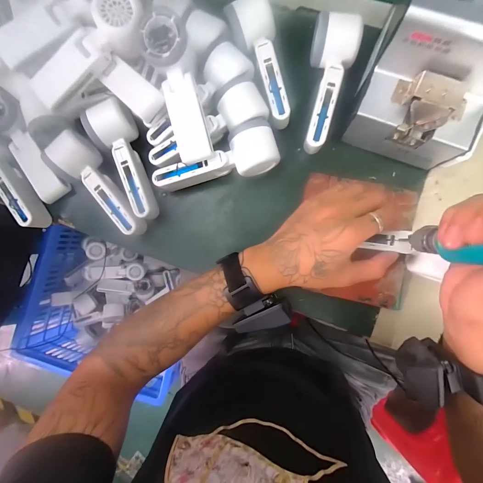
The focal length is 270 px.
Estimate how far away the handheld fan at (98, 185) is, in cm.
36.4
